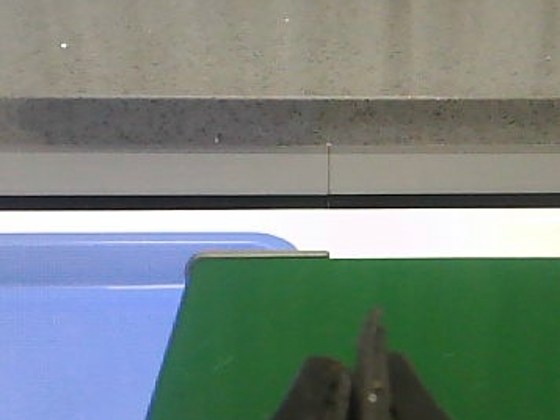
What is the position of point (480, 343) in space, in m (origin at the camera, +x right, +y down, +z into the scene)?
(0.097, 0.065, 0.364)

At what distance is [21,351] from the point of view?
18.74 inches

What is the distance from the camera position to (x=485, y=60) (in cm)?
62.8

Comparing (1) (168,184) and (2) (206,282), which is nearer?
(2) (206,282)

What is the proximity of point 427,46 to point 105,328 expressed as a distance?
0.36m

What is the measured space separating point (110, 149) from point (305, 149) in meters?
0.15

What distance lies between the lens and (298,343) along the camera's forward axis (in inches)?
14.63

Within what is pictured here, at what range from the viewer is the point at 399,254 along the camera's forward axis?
558mm

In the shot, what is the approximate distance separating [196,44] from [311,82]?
0.431 feet

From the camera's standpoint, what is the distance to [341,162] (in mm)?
598

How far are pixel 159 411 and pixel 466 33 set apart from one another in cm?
48.3

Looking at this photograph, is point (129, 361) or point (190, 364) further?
point (129, 361)

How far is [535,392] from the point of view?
13.07 inches

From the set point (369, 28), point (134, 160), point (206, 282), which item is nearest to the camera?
point (206, 282)

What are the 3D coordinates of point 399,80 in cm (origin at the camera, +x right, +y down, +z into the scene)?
(9.3, -10.1, 59.4)

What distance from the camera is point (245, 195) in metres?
0.62

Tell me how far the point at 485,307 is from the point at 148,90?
316 millimetres

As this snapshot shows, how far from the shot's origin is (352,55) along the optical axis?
0.65 meters

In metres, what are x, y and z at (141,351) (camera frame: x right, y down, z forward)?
(-0.082, 0.085, 0.469)

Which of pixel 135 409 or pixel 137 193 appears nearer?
pixel 135 409

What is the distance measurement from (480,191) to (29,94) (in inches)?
13.72

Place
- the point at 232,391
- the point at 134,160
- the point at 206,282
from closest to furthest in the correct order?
the point at 232,391, the point at 206,282, the point at 134,160

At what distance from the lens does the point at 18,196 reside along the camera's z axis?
0.63 metres
